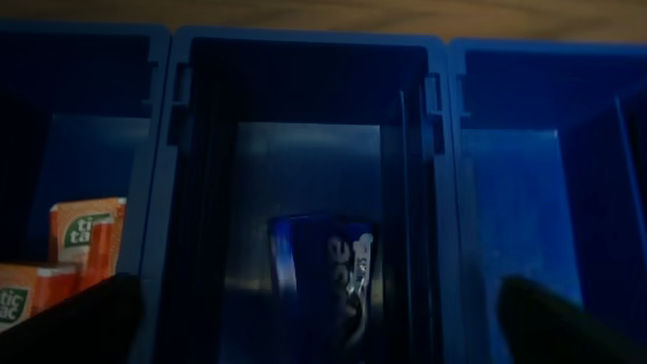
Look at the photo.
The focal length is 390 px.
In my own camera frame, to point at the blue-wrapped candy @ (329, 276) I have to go down.
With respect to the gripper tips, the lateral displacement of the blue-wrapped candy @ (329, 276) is 0.1 centimeters to the right.
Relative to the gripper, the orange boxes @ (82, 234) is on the left.
